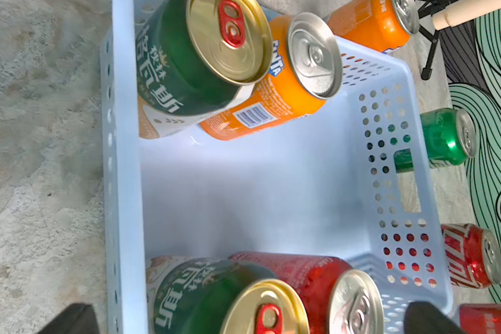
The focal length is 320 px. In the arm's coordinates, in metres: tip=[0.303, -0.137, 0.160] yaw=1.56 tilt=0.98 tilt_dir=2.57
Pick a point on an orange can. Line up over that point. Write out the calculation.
Orange can: pixel (378, 20)
Where the gripper would land: (108, 280)
Offset right in the image ≈ 0.208 m
Offset up in the image ≈ 0.220 m
Image right, in the arm's axes = (cos(yaw), sin(yaw)) = (cos(1.56), sin(1.56)) = (0.011, 1.000)
Image up, in the arm's axes = (-sin(yaw), cos(yaw)) = (-1.000, 0.011)
Move = offset right × image right + offset up × image up = 0.208 × (0.011, 1.000) + 0.220 × (-1.000, 0.011) = (-0.218, 0.210) m
New position = tip + move = (0.303, -0.137) + (-0.218, 0.210) = (0.085, 0.073) m
Distance to move = √((-0.218)² + 0.210²) = 0.303 m
Lined up before the move (within 0.02 m)? 0.303 ≥ 0.02, so no
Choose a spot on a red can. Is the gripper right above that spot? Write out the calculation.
Red can: pixel (339, 294)
Where the gripper would land: (108, 280)
Offset right in the image ≈ 0.099 m
Offset up in the image ≈ -0.006 m
Image right, in the arm's axes = (cos(yaw), sin(yaw)) = (cos(1.56), sin(1.56)) = (0.011, 1.000)
Image up, in the arm's axes = (-sin(yaw), cos(yaw)) = (-1.000, 0.011)
Move = offset right × image right + offset up × image up = 0.099 × (0.011, 1.000) + (-0.006) × (-1.000, 0.011) = (0.007, 0.099) m
New position = tip + move = (0.303, -0.137) + (0.007, 0.099) = (0.310, -0.038) m
Distance to move = √(0.007² + 0.099²) = 0.099 m
Lined up (within 0.02 m)? 0.099 ≥ 0.02, so no
